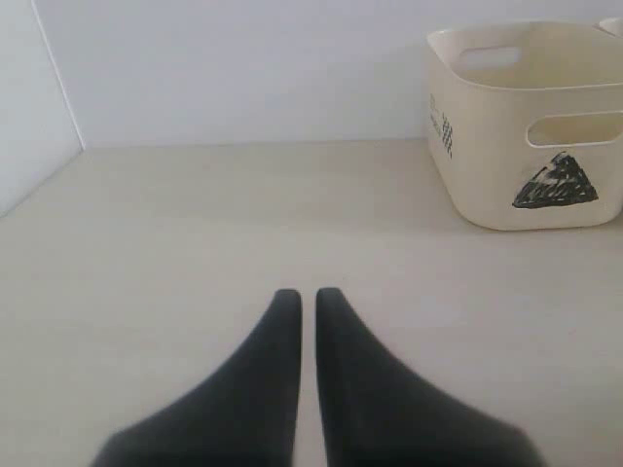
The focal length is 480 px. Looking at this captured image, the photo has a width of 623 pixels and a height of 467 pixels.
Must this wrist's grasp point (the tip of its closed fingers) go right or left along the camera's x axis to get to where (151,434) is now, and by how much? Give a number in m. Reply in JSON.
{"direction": "left", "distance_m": 0.020}

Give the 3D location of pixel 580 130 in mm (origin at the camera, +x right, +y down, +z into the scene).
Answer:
(289, -87, 516)

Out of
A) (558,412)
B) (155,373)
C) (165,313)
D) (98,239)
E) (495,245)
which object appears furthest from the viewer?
(98,239)

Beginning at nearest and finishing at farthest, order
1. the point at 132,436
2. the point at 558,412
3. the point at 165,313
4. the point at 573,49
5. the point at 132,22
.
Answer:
the point at 132,436
the point at 558,412
the point at 165,313
the point at 573,49
the point at 132,22

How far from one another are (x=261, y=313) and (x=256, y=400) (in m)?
0.323

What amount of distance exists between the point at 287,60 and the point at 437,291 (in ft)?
1.204

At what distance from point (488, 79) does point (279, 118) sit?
0.273 meters

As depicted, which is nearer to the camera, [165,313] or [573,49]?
[165,313]

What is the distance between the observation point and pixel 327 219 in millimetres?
498

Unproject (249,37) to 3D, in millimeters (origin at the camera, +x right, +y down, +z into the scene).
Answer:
(-74, -219, 603)

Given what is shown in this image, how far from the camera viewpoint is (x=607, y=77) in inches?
19.05

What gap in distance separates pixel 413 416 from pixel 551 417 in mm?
280

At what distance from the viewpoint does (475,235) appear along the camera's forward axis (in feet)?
1.486

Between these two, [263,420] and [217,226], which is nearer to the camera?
[263,420]

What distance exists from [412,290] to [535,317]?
0.092 metres

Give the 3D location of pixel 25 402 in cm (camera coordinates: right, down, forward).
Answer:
(-19.2, 12.9, 32.7)

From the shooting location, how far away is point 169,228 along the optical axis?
0.506m

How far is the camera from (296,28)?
0.592 meters

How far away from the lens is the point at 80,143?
27.85 inches

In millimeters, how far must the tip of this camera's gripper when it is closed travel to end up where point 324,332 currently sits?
27

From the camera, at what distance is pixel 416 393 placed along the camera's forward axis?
0.069 m

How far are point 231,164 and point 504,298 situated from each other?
382mm

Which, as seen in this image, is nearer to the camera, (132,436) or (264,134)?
(132,436)

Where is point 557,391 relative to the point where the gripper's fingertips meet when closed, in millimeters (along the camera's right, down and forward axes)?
(154, 81, 184)

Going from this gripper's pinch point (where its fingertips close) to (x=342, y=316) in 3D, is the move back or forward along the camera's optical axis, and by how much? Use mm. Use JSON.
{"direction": "back", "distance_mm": 21}

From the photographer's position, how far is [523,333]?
0.347 metres

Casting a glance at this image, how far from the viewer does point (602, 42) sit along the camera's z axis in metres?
0.495
